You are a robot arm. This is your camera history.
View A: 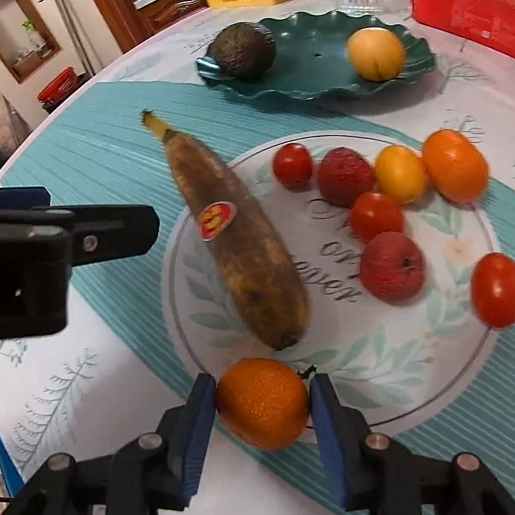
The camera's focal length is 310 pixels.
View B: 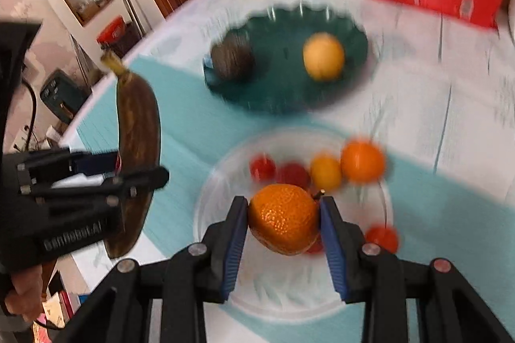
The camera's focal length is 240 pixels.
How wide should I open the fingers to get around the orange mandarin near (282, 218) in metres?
0.032 metres
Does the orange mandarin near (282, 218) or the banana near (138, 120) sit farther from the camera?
the banana
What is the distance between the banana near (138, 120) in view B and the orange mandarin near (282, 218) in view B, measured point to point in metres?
0.127 metres
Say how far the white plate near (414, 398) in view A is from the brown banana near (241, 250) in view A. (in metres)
0.105 metres
